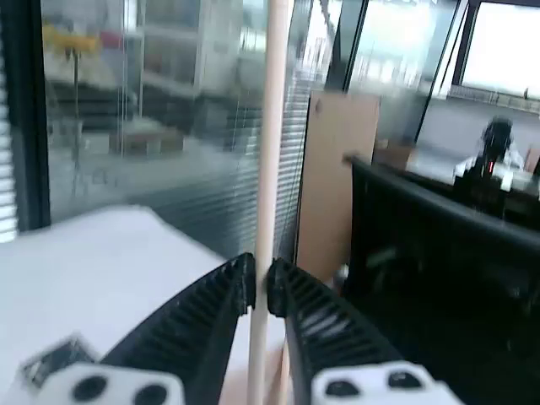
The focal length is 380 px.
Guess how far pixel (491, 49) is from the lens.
213.1 centimeters
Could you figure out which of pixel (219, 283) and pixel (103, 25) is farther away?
pixel (103, 25)
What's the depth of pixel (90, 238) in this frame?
62.3 centimeters
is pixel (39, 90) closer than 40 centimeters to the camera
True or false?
false
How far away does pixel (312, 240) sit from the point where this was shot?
133.1 centimeters
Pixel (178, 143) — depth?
89.9 centimeters
